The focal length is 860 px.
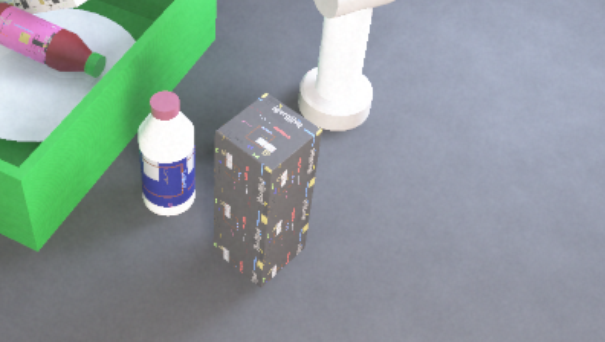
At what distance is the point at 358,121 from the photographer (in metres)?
1.064

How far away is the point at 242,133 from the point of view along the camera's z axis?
2.601 ft

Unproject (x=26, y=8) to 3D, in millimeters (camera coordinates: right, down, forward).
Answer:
(-360, -212, 1091)

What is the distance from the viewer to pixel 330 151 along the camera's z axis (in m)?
1.045

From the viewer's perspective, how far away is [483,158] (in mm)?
1059

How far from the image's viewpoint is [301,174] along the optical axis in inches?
32.57

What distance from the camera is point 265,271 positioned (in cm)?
89.2

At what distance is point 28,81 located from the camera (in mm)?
1069

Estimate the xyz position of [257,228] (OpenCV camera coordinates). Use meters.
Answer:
(-0.044, 0.056, 0.843)

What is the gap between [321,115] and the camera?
1.047 metres
